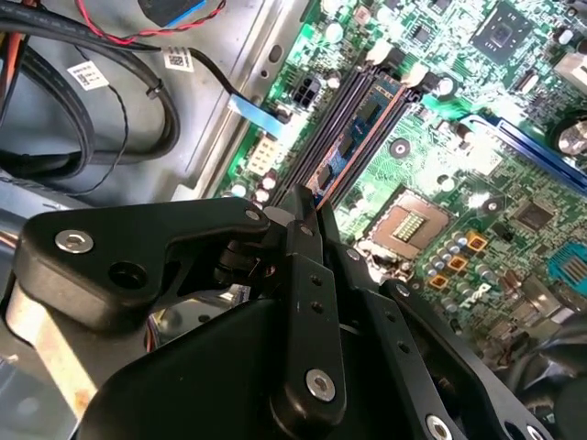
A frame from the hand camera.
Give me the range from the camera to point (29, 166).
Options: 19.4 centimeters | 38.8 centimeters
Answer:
19.4 centimeters
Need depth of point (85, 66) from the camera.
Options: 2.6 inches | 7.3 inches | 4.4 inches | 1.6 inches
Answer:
7.3 inches
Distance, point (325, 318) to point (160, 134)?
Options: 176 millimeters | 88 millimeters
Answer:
176 millimeters
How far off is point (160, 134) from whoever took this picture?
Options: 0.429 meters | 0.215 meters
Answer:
0.215 meters
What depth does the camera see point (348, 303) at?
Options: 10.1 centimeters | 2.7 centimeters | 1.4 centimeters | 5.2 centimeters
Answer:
10.1 centimeters
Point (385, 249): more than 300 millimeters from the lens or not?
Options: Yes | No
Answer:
No
